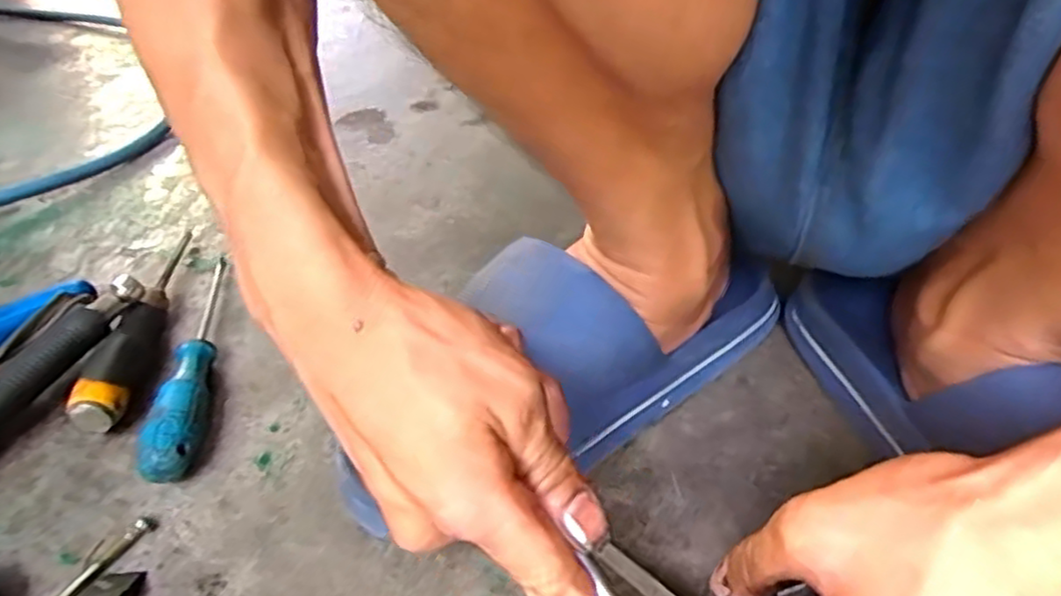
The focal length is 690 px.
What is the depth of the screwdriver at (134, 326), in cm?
45.1
